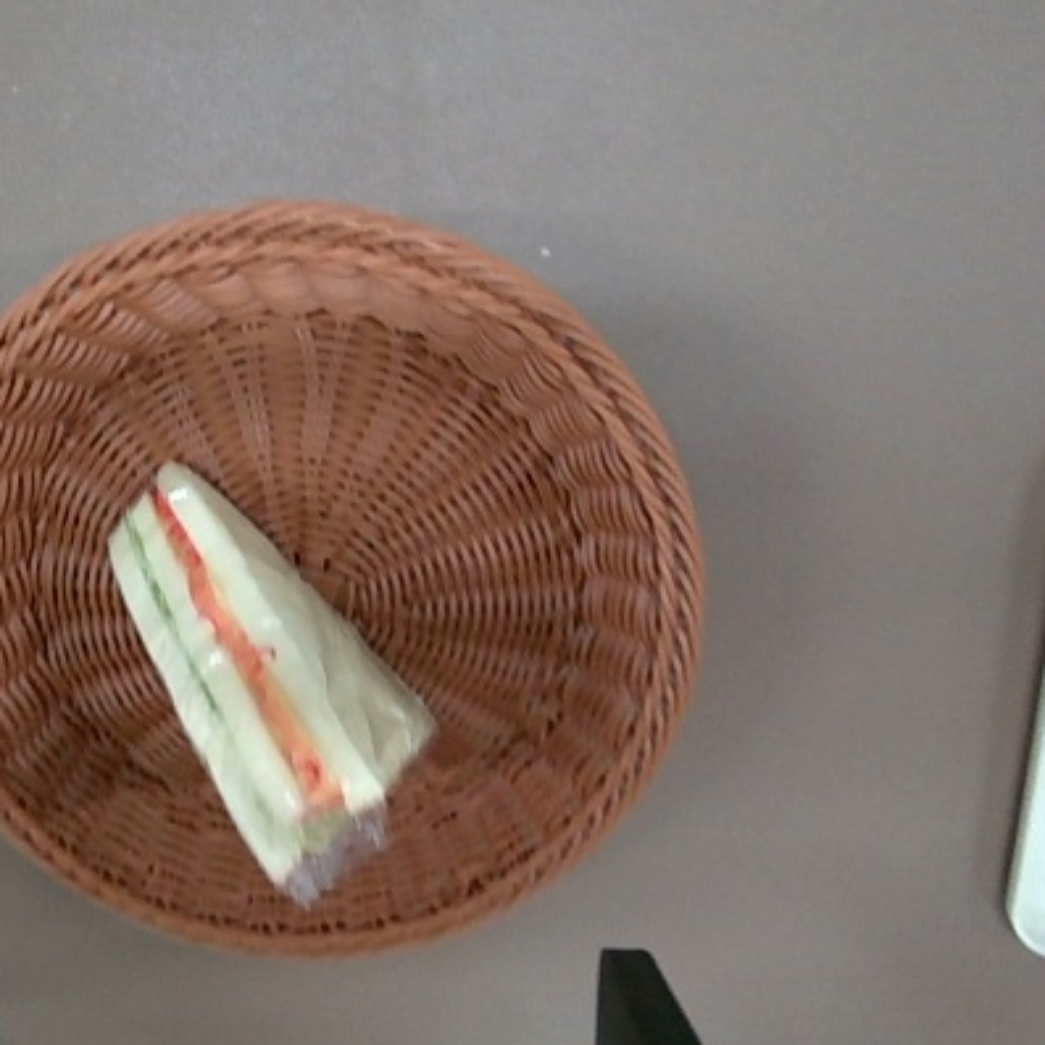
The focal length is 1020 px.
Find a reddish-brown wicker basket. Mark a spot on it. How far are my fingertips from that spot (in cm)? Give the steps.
Where the fingertips would meet: at (305, 962), depth ≈ 16.3 cm
Reddish-brown wicker basket: at (585, 488), depth ≈ 37.9 cm
Ahead = object depth - fingertip depth = 37.9 - 16.3 = 21.6 cm
Right of the fingertips ≈ 8.8 cm
Down from the fingertips ≈ -10.7 cm
Distance = √(ahead² + right² + down²) = √(21.6² + 8.8² + (-10.7)²) = 25.7 cm
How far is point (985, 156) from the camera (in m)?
0.361
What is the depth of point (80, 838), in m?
0.417
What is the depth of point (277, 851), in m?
0.320
